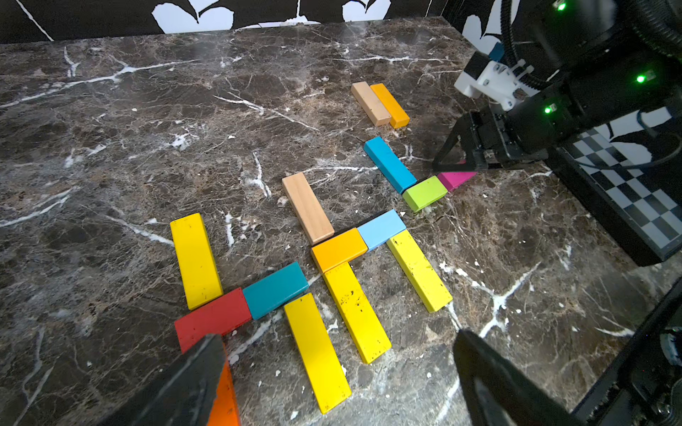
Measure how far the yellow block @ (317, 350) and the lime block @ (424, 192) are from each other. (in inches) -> 9.1 inches
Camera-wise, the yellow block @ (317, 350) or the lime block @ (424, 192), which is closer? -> the yellow block
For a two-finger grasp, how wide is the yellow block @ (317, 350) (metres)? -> 0.030 metres
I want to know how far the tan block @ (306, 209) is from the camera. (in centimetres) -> 29.0 centimetres
